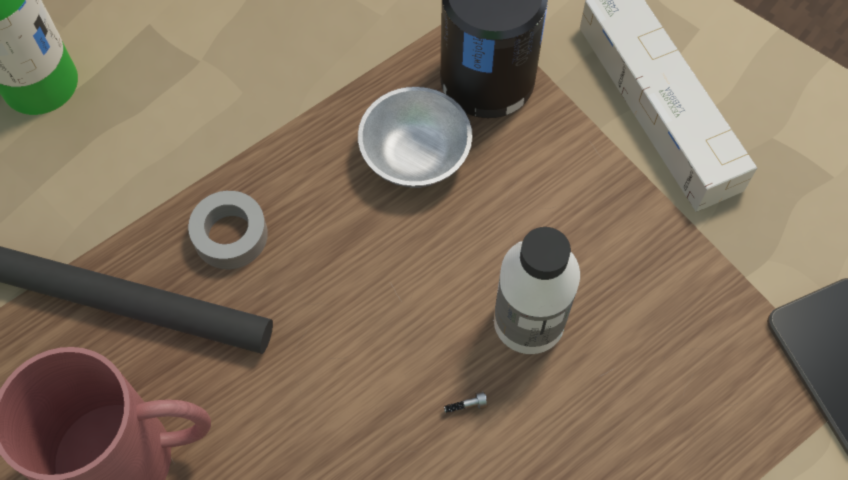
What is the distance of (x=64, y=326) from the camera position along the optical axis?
77.1 cm

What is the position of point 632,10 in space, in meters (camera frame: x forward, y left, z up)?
(0.840, -0.160, 0.176)

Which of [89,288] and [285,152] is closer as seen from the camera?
[89,288]

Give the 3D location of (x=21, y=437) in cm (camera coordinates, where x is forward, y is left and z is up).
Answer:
(66.5, 24.5, -12.0)

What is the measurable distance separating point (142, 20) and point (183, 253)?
21.3 cm

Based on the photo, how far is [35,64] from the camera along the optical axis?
0.795 meters

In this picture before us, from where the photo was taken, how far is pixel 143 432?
660 millimetres

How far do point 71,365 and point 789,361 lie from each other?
0.476m

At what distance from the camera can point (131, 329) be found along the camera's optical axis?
0.770 meters

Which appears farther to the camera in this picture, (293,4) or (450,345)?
(293,4)

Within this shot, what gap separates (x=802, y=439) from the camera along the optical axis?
0.735m

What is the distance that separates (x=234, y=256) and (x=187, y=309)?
0.051 metres

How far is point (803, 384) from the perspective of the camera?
74.9 cm

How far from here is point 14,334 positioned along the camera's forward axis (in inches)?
30.25

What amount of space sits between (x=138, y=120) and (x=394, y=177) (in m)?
0.206

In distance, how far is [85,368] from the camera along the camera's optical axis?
2.204ft

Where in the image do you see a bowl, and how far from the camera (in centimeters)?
[415, 136], 83.1 centimeters

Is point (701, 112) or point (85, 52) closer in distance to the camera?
point (701, 112)
